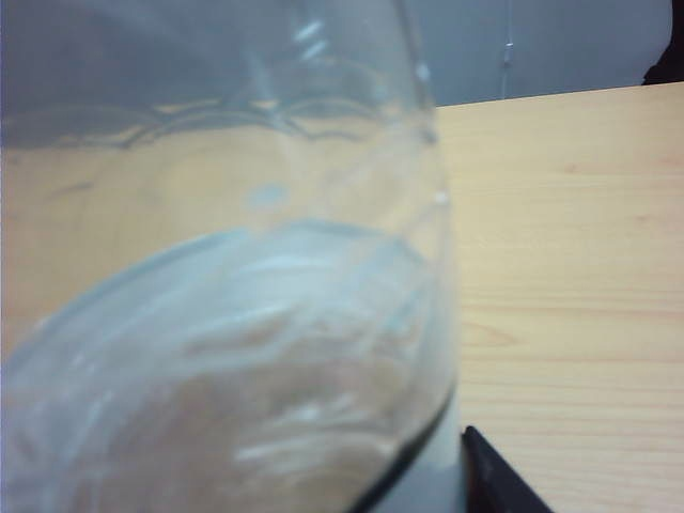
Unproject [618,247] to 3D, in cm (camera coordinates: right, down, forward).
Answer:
(15.4, -0.4, 27.8)

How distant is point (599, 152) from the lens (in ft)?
1.25

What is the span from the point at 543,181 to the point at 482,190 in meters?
0.04

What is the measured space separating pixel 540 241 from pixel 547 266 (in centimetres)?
2.7

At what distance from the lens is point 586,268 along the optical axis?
0.27 meters

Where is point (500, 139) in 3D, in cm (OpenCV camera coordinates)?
(13.7, -10.4, 43.7)

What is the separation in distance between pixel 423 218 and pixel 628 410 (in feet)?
0.60

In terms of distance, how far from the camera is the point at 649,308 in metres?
0.23

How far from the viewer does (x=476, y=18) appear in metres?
1.49

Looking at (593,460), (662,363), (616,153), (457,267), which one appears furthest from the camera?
(616,153)

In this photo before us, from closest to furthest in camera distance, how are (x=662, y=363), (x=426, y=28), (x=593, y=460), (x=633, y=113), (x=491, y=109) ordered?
(x=593, y=460), (x=662, y=363), (x=633, y=113), (x=491, y=109), (x=426, y=28)

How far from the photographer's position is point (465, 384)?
21.4 centimetres

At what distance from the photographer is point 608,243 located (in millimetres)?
282

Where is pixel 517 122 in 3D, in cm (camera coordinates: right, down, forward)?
(16.1, -12.6, 46.3)

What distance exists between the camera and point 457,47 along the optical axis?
1542 millimetres

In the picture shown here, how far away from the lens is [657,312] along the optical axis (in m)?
0.23

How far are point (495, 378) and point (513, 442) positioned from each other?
0.03m

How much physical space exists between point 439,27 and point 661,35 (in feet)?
2.06

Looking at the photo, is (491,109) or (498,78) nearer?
(491,109)

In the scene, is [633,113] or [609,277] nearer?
[609,277]

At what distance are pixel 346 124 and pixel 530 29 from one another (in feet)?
4.41

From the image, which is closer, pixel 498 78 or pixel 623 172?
pixel 623 172

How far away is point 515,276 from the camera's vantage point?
27.1 centimetres
